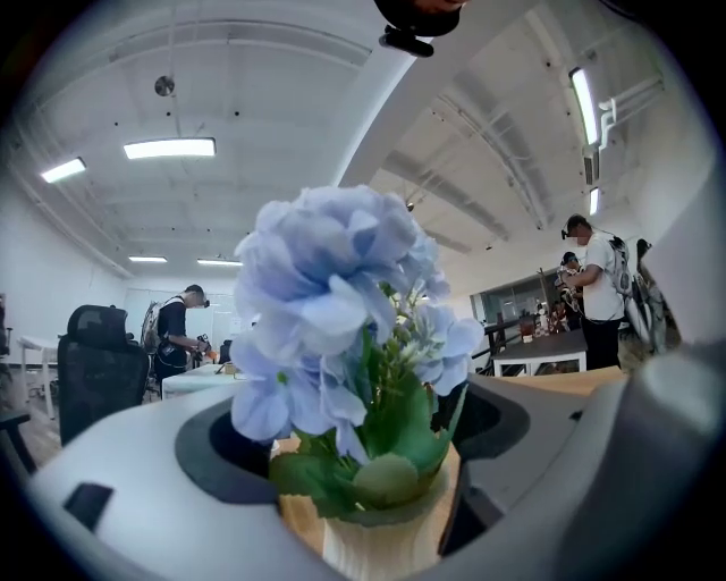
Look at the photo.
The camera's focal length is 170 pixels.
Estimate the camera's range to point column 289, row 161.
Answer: Roughly 219 centimeters.
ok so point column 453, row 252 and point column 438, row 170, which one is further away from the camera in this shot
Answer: Point column 453, row 252.
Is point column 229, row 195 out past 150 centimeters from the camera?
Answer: Yep.
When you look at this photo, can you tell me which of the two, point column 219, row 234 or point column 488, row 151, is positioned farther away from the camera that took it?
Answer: Point column 219, row 234.
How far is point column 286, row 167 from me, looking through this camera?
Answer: Roughly 227 centimeters.
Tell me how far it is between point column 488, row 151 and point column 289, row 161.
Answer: Roughly 310 centimeters.
